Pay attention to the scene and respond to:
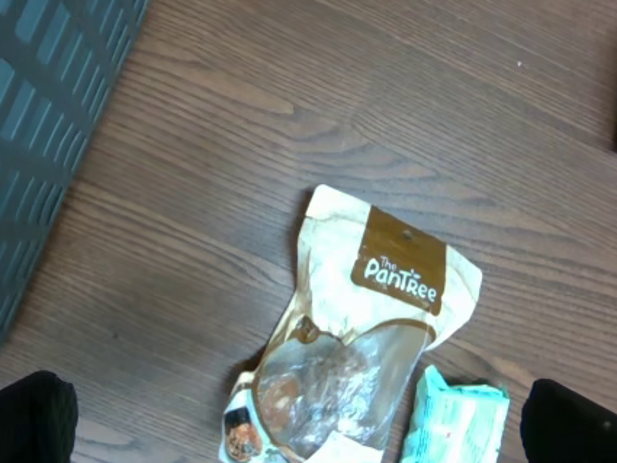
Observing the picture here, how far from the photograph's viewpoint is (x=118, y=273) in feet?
1.152

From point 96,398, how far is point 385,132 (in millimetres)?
305

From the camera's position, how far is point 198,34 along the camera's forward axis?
0.368m

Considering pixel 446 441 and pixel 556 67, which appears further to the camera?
pixel 556 67

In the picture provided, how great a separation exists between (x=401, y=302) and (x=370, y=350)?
0.040 metres

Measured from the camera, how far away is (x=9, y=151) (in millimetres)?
215

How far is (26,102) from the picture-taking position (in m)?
0.213

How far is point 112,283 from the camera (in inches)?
13.78

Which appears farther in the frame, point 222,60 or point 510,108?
point 510,108

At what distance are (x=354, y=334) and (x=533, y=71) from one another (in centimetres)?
27.8

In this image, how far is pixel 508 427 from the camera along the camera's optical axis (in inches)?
15.58

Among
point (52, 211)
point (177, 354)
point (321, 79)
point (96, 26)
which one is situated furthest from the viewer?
point (321, 79)

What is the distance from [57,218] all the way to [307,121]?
0.673 ft

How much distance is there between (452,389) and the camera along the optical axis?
36.3 cm

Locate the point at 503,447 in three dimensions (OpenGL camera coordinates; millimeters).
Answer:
(162, -181, -394)

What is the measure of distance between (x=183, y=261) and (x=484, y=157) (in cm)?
26.3

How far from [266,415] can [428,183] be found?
222 mm

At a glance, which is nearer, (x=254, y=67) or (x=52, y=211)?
(x=52, y=211)

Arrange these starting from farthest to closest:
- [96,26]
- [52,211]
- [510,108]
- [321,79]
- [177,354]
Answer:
[510,108] > [321,79] > [177,354] > [52,211] > [96,26]

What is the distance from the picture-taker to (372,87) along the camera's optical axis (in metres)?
0.390

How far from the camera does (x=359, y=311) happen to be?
339mm

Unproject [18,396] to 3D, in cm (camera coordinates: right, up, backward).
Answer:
(-5.0, -2.9, -7.9)

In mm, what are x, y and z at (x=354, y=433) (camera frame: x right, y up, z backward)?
(32, -142, -330)
